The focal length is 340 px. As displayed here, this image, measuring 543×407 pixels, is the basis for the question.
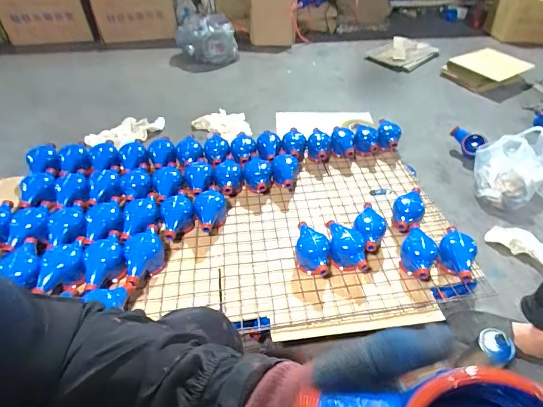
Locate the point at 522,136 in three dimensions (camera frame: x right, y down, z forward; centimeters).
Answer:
(87.8, -23.4, 113.8)

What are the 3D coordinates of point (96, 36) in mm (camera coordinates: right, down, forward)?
(-1165, -1117, 2387)

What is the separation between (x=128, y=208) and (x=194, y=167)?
0.216 metres

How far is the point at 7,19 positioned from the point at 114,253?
2125mm

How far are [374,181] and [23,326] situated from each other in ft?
3.257

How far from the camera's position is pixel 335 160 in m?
1.185

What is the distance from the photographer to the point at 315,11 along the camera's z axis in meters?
2.099

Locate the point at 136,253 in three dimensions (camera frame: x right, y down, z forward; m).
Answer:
(-0.317, 0.118, 0.835)

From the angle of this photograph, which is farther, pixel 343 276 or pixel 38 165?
pixel 38 165

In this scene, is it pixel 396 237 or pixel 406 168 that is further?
pixel 406 168

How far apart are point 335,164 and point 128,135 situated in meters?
0.882

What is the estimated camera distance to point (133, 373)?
0.854 ft

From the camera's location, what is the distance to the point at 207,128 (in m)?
1.522

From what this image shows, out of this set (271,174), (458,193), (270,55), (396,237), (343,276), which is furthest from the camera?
(270,55)

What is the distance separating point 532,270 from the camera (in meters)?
0.938

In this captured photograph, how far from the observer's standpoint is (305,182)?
1.098 m

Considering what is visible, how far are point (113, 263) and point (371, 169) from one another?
0.824 metres

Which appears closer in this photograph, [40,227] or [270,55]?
[40,227]

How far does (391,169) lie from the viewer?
3.760 feet

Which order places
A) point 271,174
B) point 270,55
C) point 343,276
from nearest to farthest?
point 343,276
point 271,174
point 270,55

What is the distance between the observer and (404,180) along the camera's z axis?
1.092 m

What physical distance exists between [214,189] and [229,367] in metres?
0.755

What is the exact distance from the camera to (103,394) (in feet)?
0.854
